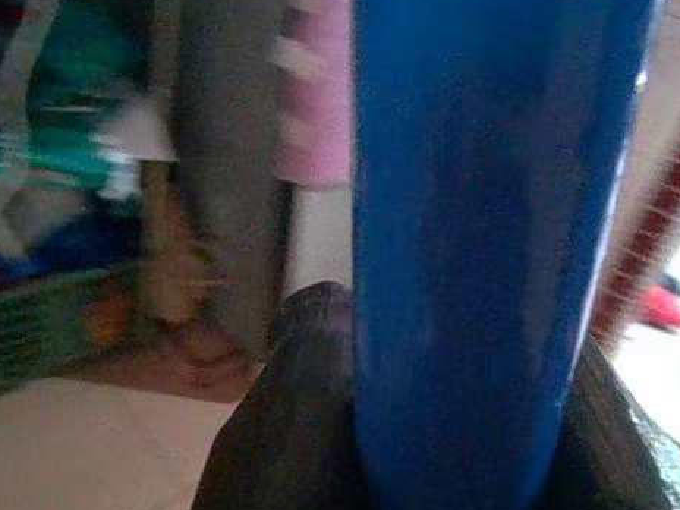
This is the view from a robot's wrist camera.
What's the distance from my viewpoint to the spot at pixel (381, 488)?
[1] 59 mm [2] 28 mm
[1] 59 mm
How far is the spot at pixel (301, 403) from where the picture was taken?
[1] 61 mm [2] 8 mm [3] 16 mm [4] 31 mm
[1] 61 mm
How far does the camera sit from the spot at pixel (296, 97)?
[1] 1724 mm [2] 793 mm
[2] 793 mm
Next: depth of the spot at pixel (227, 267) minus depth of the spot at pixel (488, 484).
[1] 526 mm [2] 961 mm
[2] 961 mm
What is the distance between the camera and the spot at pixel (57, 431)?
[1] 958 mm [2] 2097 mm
[1] 958 mm
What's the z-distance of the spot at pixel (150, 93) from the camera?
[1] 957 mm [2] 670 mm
[1] 957 mm
